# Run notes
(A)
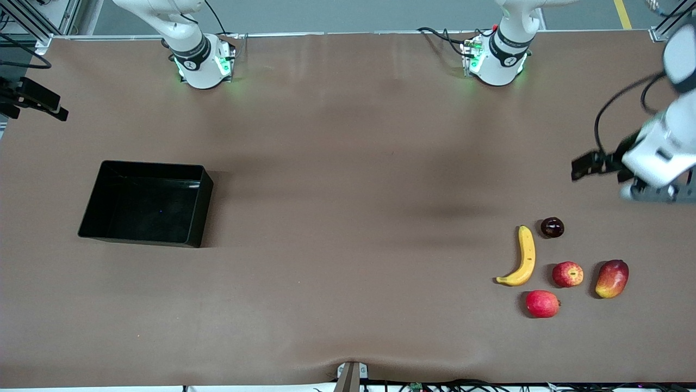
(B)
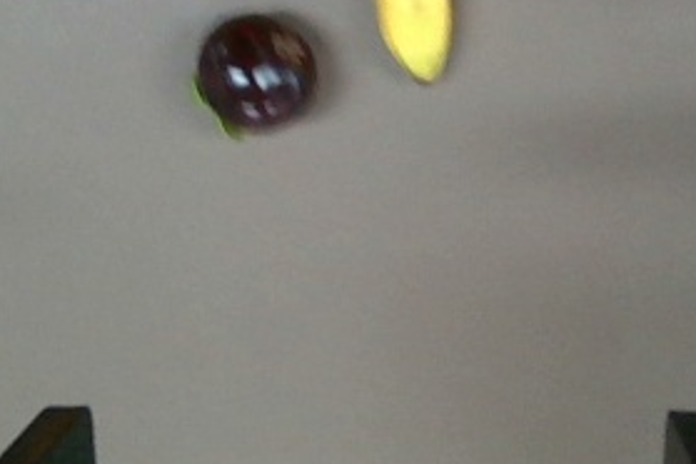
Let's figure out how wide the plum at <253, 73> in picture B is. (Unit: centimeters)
roughly 5.8 cm
